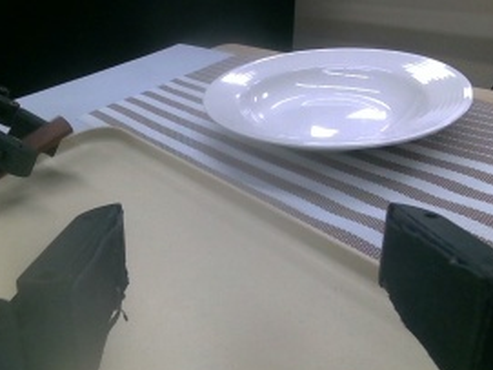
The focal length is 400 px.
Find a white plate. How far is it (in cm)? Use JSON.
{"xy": [348, 99], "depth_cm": 37.1}
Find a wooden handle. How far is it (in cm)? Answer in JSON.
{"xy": [46, 137], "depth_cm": 30.3}
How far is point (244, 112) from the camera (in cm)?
34.6
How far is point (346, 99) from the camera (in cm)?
37.1
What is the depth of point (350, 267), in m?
0.204
